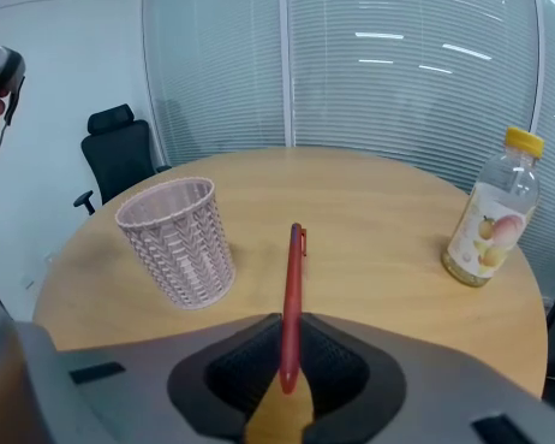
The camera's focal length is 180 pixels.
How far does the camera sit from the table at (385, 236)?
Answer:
23cm.
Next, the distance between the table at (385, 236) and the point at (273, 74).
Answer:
88cm.
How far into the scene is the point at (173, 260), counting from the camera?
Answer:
13cm.
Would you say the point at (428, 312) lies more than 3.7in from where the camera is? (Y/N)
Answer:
Y.
